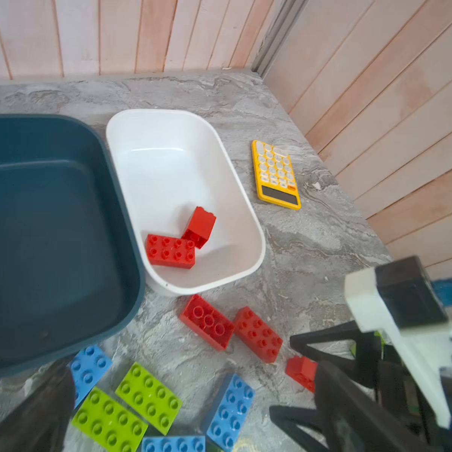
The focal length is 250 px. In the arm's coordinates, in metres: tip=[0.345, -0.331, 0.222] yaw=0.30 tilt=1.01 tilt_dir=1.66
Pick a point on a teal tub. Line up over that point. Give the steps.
Teal tub: at (27, 234)
Spot straight below the gripper: (130, 383)
Gap right in the picture ≈ -0.130 m
Gap up in the picture ≈ 0.141 m
Picture right, in the arm's axes = (cos(yaw), sin(yaw)) = (cos(0.30), sin(0.30)) = (0.955, 0.296)
Picture up, in the arm's axes = (-sin(yaw), cos(yaw)) = (-0.296, 0.955)
Move = gap right × picture right + gap up × picture up = -0.130 × (0.955, 0.296) + 0.141 × (-0.296, 0.955) = (-0.166, 0.096) m
New position = tip + move = (0.345, -0.331) + (-0.166, 0.096) = (0.179, -0.235) m
Length of the move = √((-0.166)² + 0.096²) = 0.192 m
Lined up already (within 0.02 m)? 0.192 ≥ 0.02, so no
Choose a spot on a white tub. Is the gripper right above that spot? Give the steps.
White tub: at (165, 164)
Spot straight below the gripper: (130, 383)
Gap right in the picture ≈ 0.023 m
Gap up in the picture ≈ 0.284 m
Picture right, in the arm's axes = (cos(yaw), sin(yaw)) = (cos(0.30), sin(0.30)) = (0.955, 0.296)
Picture up, in the arm's axes = (-sin(yaw), cos(yaw)) = (-0.296, 0.955)
Move = gap right × picture right + gap up × picture up = 0.023 × (0.955, 0.296) + 0.284 × (-0.296, 0.955) = (-0.062, 0.278) m
New position = tip + move = (0.345, -0.331) + (-0.062, 0.278) = (0.283, -0.053) m
Length of the move = √((-0.062)² + 0.278²) = 0.285 m
Lined up (within 0.02 m)? 0.285 ≥ 0.02, so no
